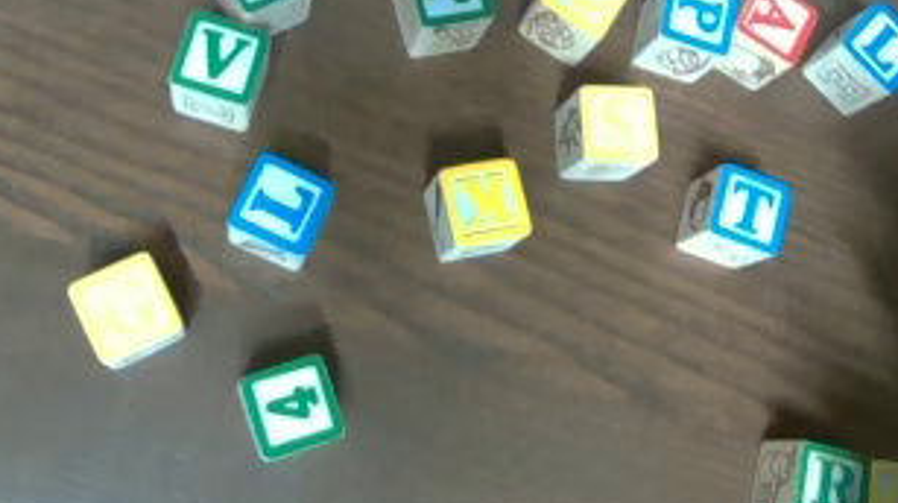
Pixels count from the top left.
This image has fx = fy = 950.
**Question:** For my lab report, what is the width of the yellow cube at (130,317) in cm? No need to be exact.
**Answer:** 3 centimetres

**Question:** Does the green cube at (291,405) have a width larger than 1 centimetre?
**Answer:** yes

**Question:** The yellow cube at (130,317) is how far from the camera in cm? No need to be exact.
**Answer:** 32 centimetres

